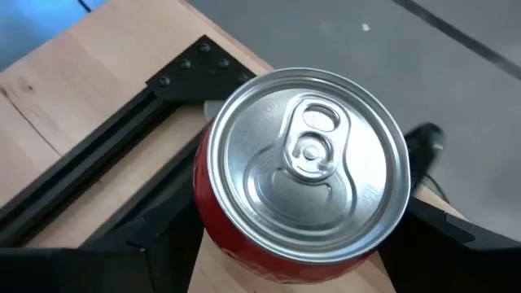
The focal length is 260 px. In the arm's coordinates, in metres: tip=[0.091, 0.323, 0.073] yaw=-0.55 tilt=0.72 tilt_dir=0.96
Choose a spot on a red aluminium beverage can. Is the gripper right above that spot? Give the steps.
Red aluminium beverage can: pixel (300, 183)
Spot straight below the gripper: (286, 194)
Offset right in the image: about -0.002 m
Offset up in the image: about -0.006 m (as if seen from straight overhead; perspective puts the point's pixel above the landing spot)
Image right, in the arm's axes = (cos(yaw), sin(yaw)) = (cos(-0.55), sin(-0.55)) = (0.853, -0.523)
Image up, in the arm's axes = (-sin(yaw), cos(yaw)) = (0.523, 0.853)
Move = offset right * image right + offset up * image up = -0.002 * (0.853, -0.523) + (-0.006) * (0.523, 0.853) = (-0.005, -0.004) m
New position = tip + move = (0.091, 0.323) + (-0.005, -0.004) = (0.086, 0.319) m
Length of the move = sqrt((-0.005)^2 + (-0.004)^2) = 0.006 m
Lined up (within 0.02 m)? 0.006 < 0.02, so yes
